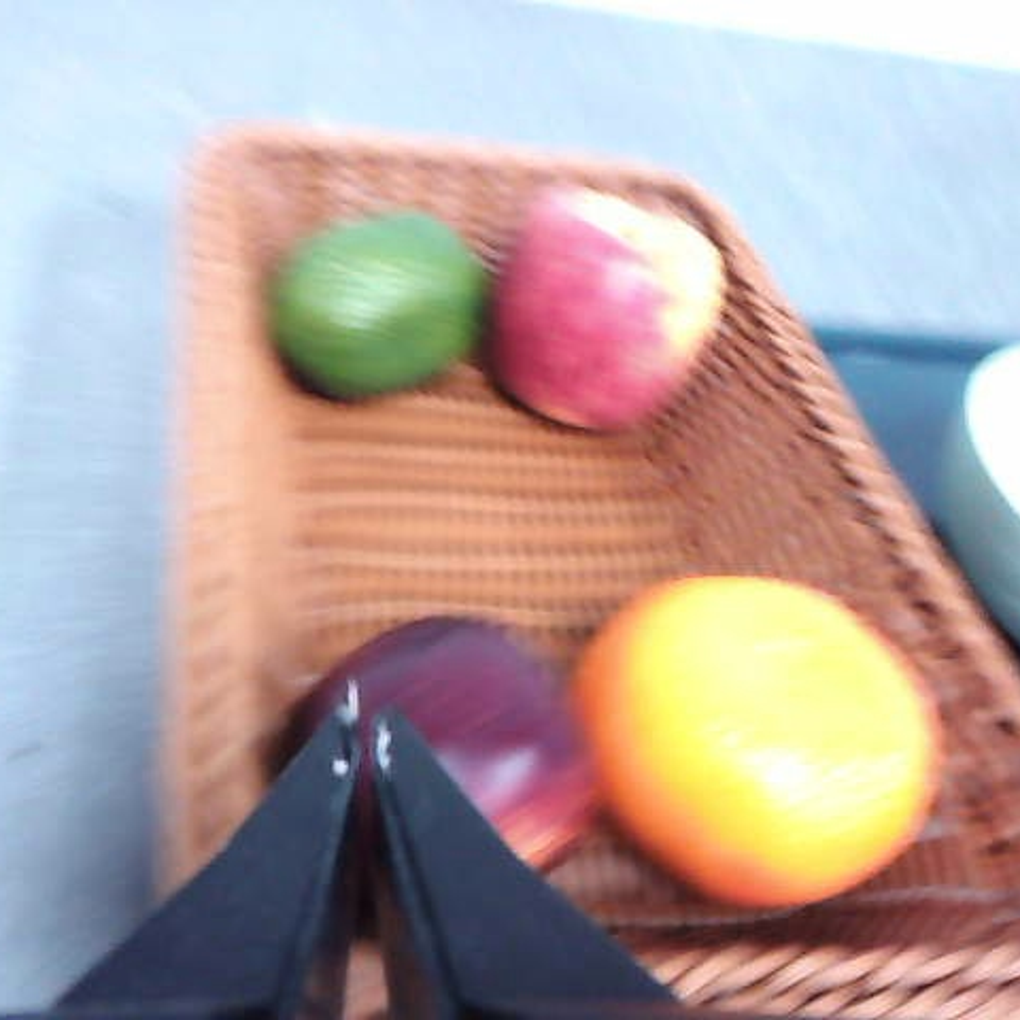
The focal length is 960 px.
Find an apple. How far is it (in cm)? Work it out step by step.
Location: (608, 296)
Endpoints: (553, 417), (646, 211)
Span in pixels = √((646 − 553)² + (417 − 211)²) = 226 px
Actual span ≈ 7.3 cm
Depth = focal length × actual span ÷ span in pixels = 960 × 7.3 ÷ 226 = 31.0 cm
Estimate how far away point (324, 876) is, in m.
0.086
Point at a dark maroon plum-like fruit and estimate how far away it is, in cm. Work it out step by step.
Location: (462, 678)
Endpoints: (347, 654), (593, 788)
Span in pixels = √((593 − 347)² + (788 − 654)²) = 280 px
Actual span ≈ 5.8 cm
Depth = focal length × actual span ÷ span in pixels = 960 × 5.8 ÷ 280 = 19.9 cm
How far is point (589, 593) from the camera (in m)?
0.297
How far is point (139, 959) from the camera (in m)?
0.074
